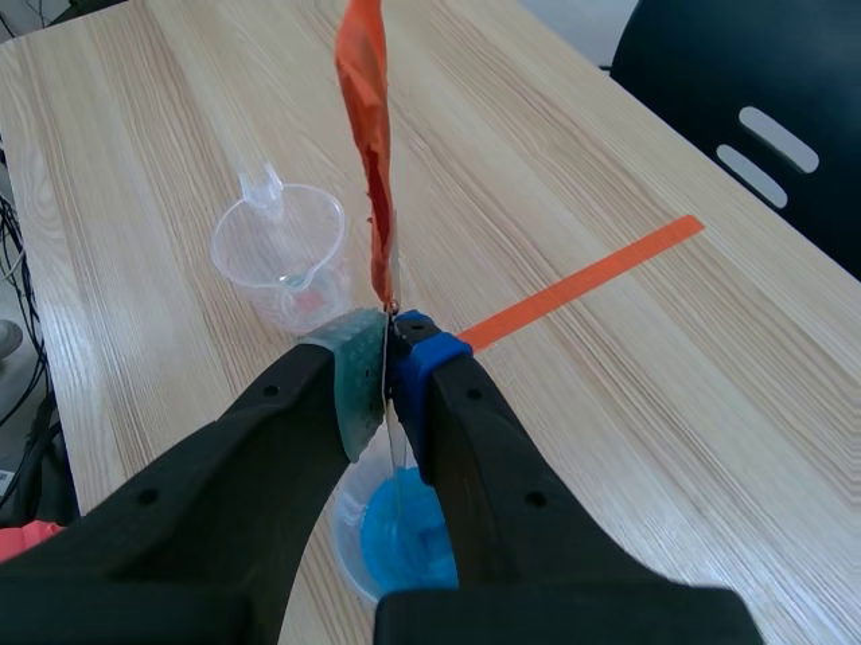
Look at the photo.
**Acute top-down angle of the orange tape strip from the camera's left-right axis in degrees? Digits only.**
28

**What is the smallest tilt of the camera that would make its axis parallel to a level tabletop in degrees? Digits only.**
61

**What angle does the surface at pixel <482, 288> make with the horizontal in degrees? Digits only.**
0

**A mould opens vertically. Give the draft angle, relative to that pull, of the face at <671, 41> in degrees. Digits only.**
17

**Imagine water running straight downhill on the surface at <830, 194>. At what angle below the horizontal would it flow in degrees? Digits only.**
83

